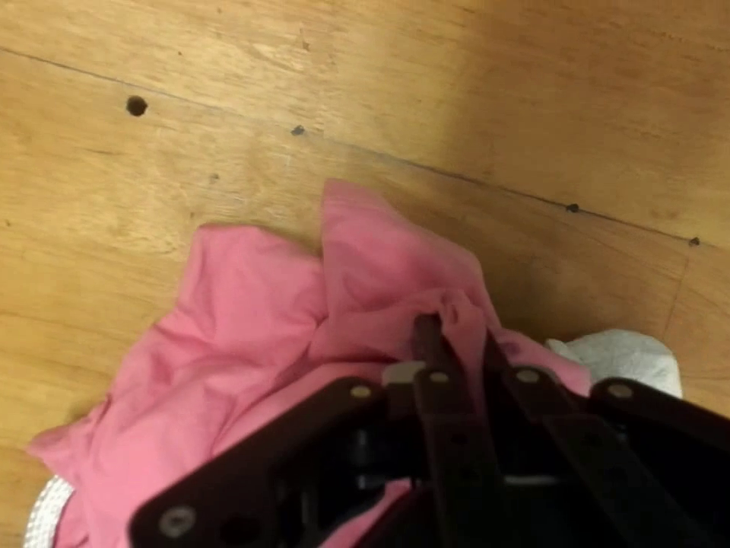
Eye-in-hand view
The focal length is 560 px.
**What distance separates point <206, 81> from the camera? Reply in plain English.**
It's 26.6 centimeters away.

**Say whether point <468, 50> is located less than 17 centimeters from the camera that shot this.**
no

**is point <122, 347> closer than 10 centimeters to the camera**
no

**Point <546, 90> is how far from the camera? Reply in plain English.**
Around 28.0 centimeters.

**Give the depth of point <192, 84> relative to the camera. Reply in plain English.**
Close to 26.6 centimeters.

